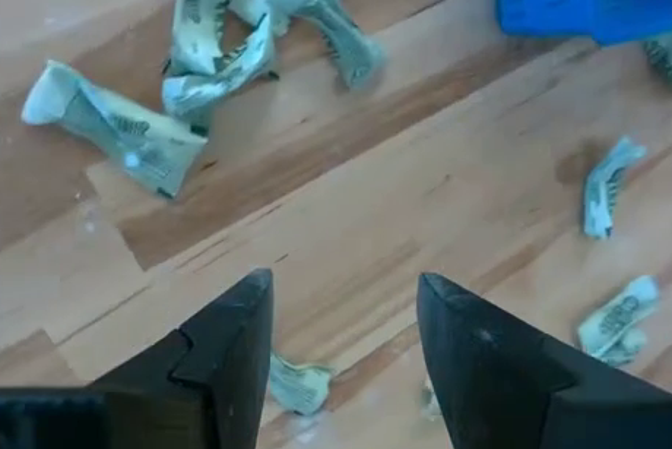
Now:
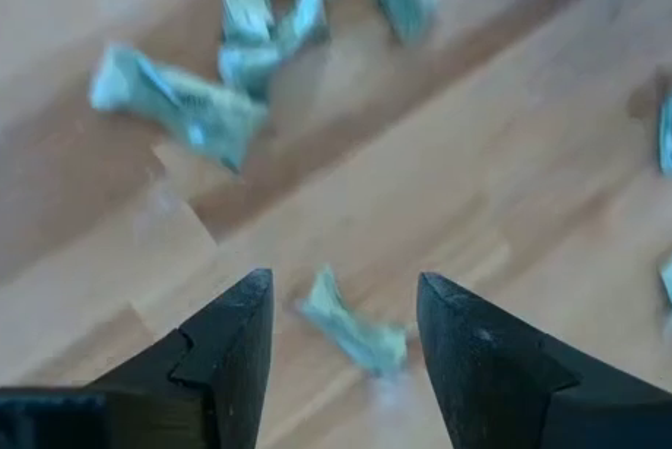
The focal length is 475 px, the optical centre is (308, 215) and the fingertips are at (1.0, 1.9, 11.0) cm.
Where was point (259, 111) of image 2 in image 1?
[199, 142]
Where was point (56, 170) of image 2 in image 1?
out of view
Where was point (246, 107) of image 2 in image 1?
[185, 137]
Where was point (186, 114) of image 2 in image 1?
[122, 138]
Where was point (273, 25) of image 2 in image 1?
[221, 60]
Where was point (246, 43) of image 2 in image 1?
[191, 74]
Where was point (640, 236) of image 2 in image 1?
[561, 292]
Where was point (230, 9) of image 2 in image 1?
[178, 39]
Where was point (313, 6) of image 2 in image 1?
[263, 45]
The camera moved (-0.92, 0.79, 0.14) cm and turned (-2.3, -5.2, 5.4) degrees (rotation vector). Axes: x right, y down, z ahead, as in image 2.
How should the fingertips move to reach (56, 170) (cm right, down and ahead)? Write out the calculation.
In image 1: out of view, so can't triangulate
Depth ~ 16.4 cm
Right of the camera = (x - centre x) * depth / focal length = (56 - 308) * 16.4 / 475 = -8.7 cm
Down from the camera = (y - centre y) * depth / focal length = (170 - 215) * 16.4 / 475 = -1.6 cm
Offset = (right, down, depth) - fingertips = (-8.7, -1.6, 16.4) - (1.0, 1.9, 11.0) = (-9.7, -3.5, 5.4) cm
Would the fingertips close on that exact spot? no
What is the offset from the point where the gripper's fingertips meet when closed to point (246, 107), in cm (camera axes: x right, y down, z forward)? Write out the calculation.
In image 1: (185, 137)
Lens distortion: small
Without the rotation = (185, 137) rotated by (2.3, 5.2, -5.4) degrees = (222, 129)
Disparity in x = 222 - 246 = -24 px
Pixels from centre = 222 - 308 = -86 px
Depth = (focal length * move right - pixels from centre * move ahead) / disparity = (475 * (-0.92) - (-86) * 0.14) / (-24) = (-437 - (-12.04)) / (-24) = -424.96 / (-24) = 17.7 cm
Right of the camera = (x - centre x) * depth / focal length = (246 - 308) * 17.7 / 475 = -2.3 cm
Down from the camera = (y - centre y) * depth / focal length = (107 - 215) * 17.7 / 475 = -4.0 cm
Offset = (right, down, depth) - fingertips = (-2.3, -4.0, 17.7) - (1.0, 1.9, 11.0) = (-3.3, -5.9, 6.7) cm
Would the fingertips close on that exact spot? no
